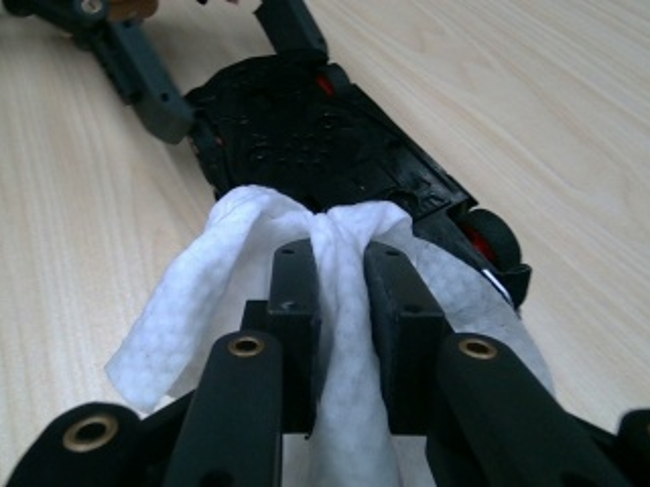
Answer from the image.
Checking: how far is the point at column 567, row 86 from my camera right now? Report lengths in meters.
0.233 meters
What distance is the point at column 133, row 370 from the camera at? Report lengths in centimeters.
6.9 centimeters
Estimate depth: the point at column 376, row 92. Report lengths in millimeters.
226 millimeters
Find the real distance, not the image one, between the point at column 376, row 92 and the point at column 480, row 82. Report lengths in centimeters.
5.4 centimeters
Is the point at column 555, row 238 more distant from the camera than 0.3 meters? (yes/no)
no
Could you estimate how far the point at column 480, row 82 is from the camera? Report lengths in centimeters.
23.3 centimeters
